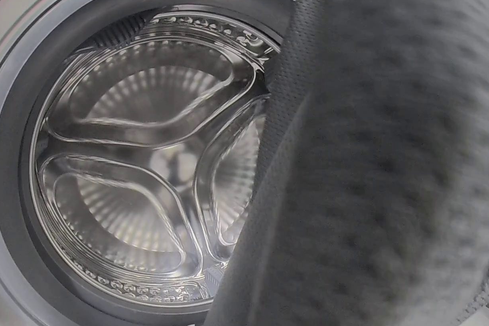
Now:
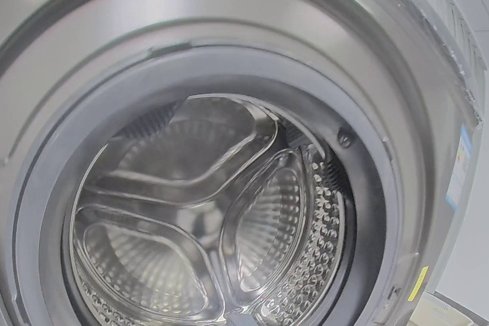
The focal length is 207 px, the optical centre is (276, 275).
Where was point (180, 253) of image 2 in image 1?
[153, 200]
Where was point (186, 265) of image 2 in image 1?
[161, 214]
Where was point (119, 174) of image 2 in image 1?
[90, 121]
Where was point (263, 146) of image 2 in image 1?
[240, 90]
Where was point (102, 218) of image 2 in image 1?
[74, 167]
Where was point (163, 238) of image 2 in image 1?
[135, 184]
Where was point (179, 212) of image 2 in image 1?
[151, 156]
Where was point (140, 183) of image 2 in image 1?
[112, 129]
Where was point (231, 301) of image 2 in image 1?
[209, 255]
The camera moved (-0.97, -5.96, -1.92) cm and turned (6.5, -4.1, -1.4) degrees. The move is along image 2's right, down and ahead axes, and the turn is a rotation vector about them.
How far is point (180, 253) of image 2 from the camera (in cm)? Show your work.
Same point in image 1: (153, 200)
Lens distortion: too large to triangulate
Depth ≈ 38.8 cm
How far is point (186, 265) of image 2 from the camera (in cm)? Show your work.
Same point in image 1: (161, 214)
Lens distortion: too large to triangulate
Depth ≈ 40.6 cm
